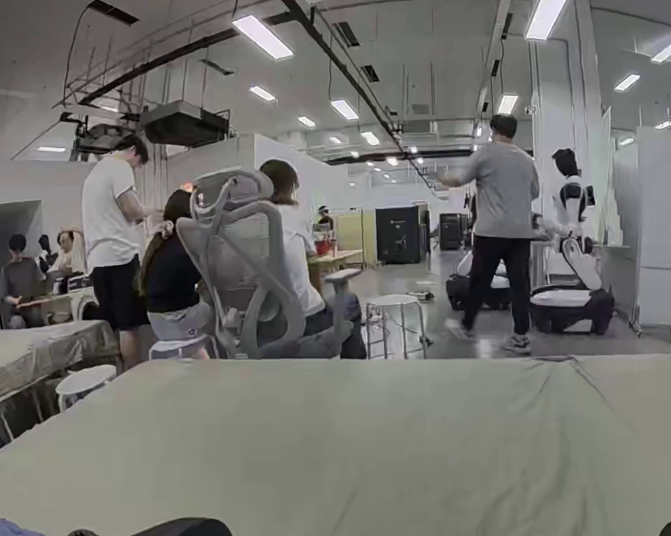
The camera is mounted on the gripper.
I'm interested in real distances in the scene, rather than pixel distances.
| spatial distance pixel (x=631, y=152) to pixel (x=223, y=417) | 3.42 m |
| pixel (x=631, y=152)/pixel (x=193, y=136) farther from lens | pixel (x=193, y=136) |
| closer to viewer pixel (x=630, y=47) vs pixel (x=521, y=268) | pixel (x=521, y=268) |
